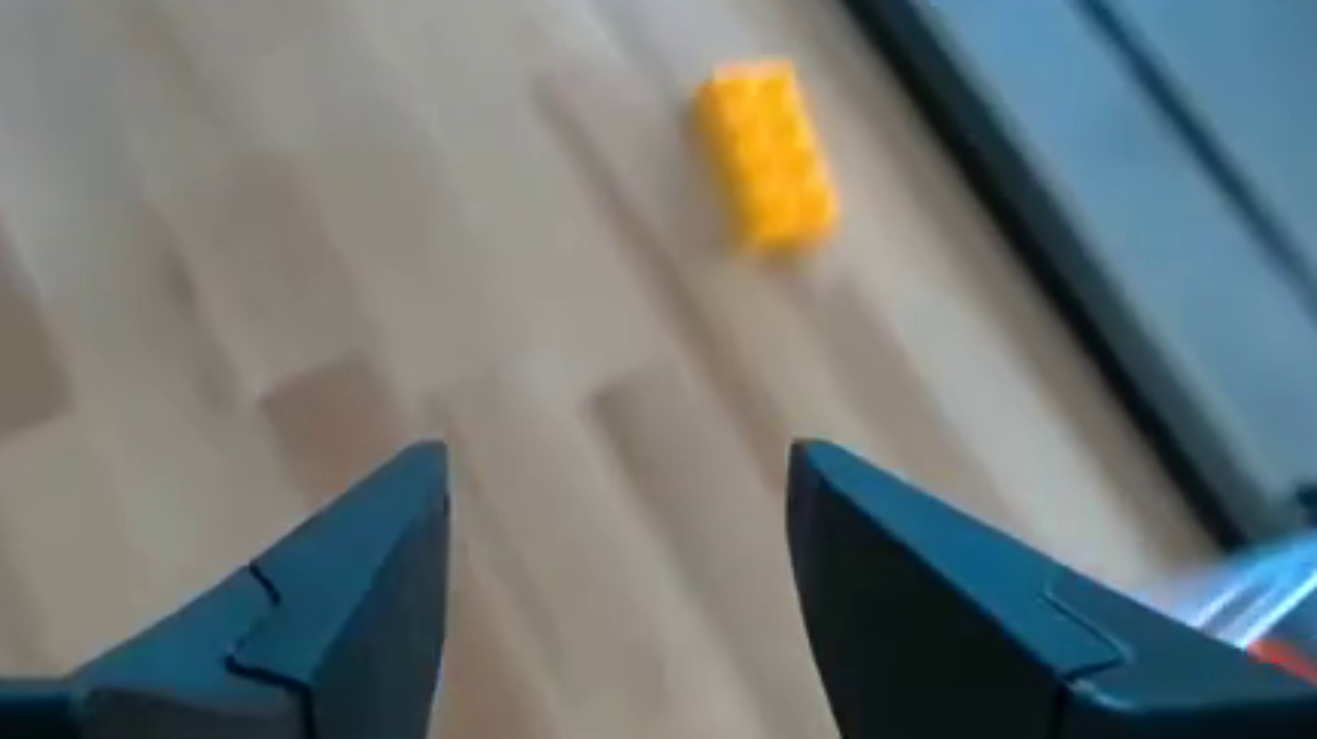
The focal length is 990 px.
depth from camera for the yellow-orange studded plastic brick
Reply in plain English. The yellow-orange studded plastic brick sits about 34.7 cm away.
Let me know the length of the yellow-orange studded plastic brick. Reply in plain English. Estimated 6.8 cm.
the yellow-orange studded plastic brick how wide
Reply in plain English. Looks like 3.7 cm.
